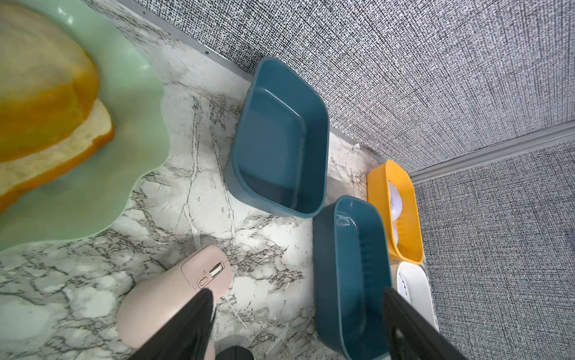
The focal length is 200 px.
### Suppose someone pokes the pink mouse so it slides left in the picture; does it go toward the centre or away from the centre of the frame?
away from the centre

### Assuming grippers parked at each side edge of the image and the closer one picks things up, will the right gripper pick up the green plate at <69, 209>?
no

